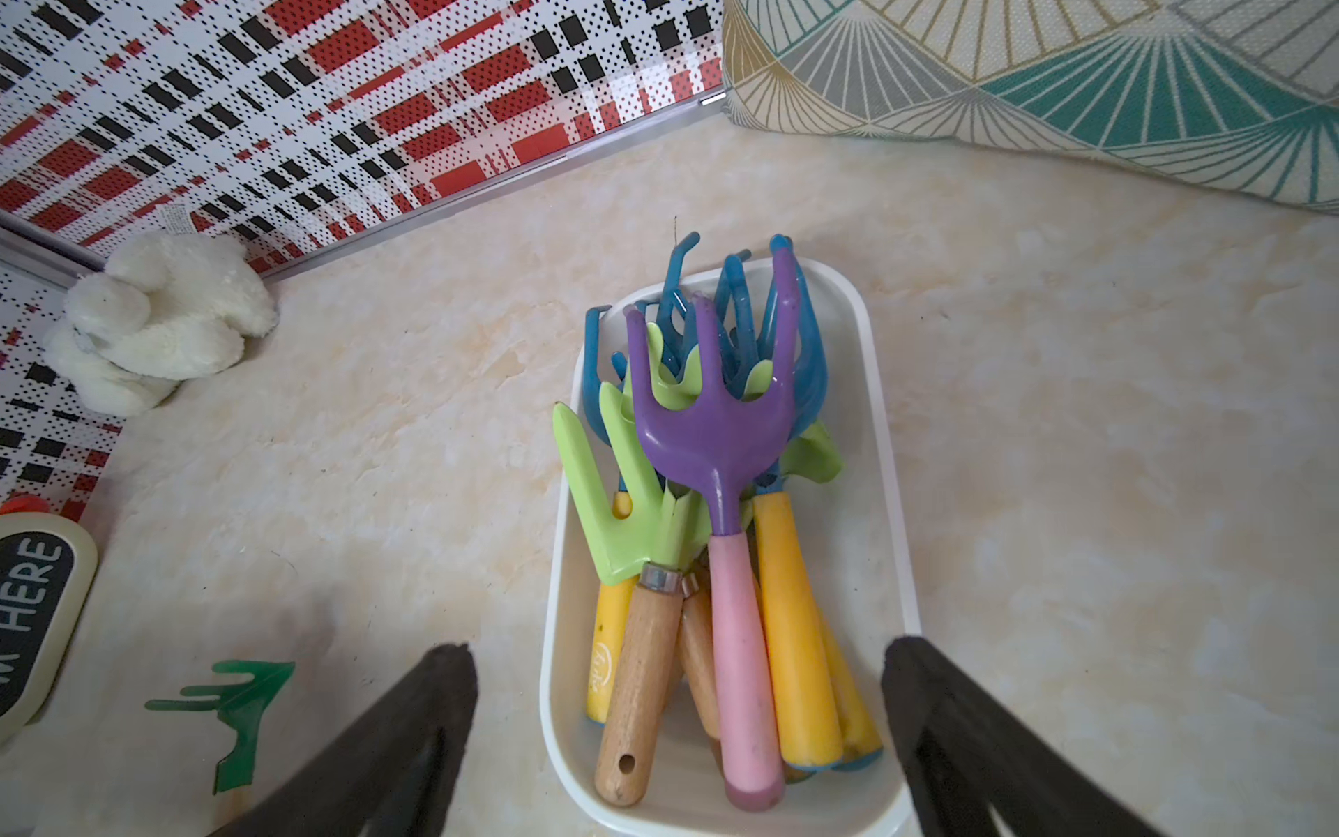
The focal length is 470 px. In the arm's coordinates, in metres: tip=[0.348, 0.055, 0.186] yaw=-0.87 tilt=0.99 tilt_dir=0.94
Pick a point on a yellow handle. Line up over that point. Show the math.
Yellow handle: pixel (792, 620)
Spot straight below the gripper: (774, 678)
Gap right in the image ~ 0.011 m
Gap up in the image ~ 0.021 m
Image right, in the arm's axes = (cos(yaw), sin(yaw)) = (cos(-0.87), sin(-0.87)) = (0.645, -0.764)
Image up, in the arm's axes = (-sin(yaw), cos(yaw)) = (0.764, 0.645)
Move = gap right * image right + gap up * image up = 0.011 * (0.645, -0.764) + 0.021 * (0.764, 0.645) = (0.023, 0.005) m
Goal = tip + move = (0.348, 0.055) + (0.023, 0.005) = (0.371, 0.060) m
Distance to move = sqrt(0.023**2 + 0.005**2) = 0.024 m
Lined up already (within 0.02 m)? 0.024 >= 0.02, so no
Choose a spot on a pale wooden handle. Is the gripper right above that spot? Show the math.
Pale wooden handle: pixel (653, 614)
Spot straight below the gripper: (774, 678)
Gap right in the image ~ -0.047 m
Gap up in the image ~ 0.022 m
Image right, in the arm's axes = (cos(yaw), sin(yaw)) = (cos(-0.87), sin(-0.87)) = (0.645, -0.764)
Image up, in the arm's axes = (-sin(yaw), cos(yaw)) = (0.764, 0.645)
Move = gap right * image right + gap up * image up = -0.047 * (0.645, -0.764) + 0.022 * (0.764, 0.645) = (-0.014, 0.050) m
Goal = tip + move = (0.348, 0.055) + (-0.014, 0.050) = (0.334, 0.105) m
Distance to move = sqrt((-0.014)**2 + 0.050**2) = 0.052 m
Lined up (within 0.02 m)? 0.052 >= 0.02, so no
